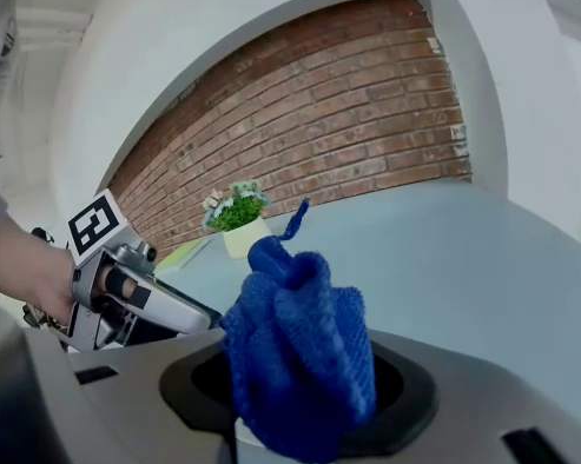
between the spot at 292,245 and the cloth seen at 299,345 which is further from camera The spot at 292,245.
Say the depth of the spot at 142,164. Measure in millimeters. 891mm.
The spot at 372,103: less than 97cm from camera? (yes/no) Yes.
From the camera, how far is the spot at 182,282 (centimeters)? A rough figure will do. 45cm.
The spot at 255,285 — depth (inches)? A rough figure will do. 4in.
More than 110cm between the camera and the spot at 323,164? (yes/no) No.
